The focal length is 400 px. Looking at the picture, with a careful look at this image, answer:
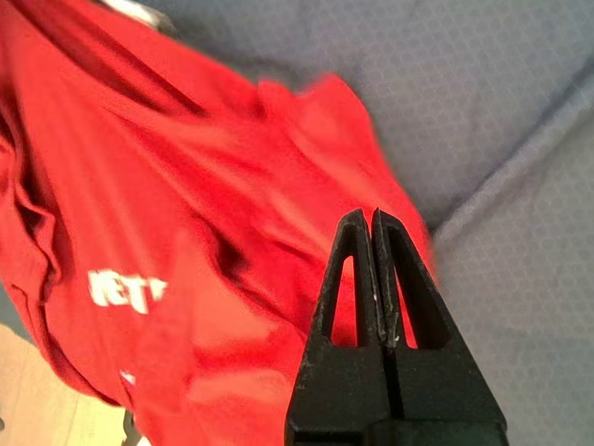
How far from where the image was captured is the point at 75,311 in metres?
0.311

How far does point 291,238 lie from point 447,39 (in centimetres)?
14.2

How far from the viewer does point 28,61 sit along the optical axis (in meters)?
0.259

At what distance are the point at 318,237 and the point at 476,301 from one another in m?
0.110

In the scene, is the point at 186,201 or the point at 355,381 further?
the point at 186,201

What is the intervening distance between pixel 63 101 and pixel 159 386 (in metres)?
0.191

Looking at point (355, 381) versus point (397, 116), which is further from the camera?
point (397, 116)

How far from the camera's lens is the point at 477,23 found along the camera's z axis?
21.1 cm

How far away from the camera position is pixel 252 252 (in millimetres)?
235

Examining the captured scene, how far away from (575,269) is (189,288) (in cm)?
22.6

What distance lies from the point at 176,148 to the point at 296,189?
79 mm

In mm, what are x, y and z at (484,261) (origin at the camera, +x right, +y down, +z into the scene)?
(111, 23, 227)

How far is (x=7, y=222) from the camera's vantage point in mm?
293

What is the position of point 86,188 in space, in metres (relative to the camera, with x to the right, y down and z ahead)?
(-0.133, -0.022, 0.268)

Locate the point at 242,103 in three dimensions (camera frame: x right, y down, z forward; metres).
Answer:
(-0.030, -0.066, 0.226)

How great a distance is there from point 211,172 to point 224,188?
0.038ft

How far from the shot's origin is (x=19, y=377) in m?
1.305

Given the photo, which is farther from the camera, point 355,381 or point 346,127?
point 346,127

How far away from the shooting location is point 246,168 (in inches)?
8.91

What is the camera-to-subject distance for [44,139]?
0.886ft

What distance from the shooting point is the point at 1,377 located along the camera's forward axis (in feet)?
4.365
